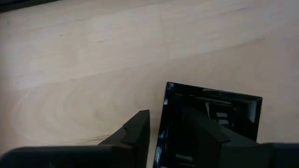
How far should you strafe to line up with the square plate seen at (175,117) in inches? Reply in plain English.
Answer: I'd say 0.2 inches to the right.
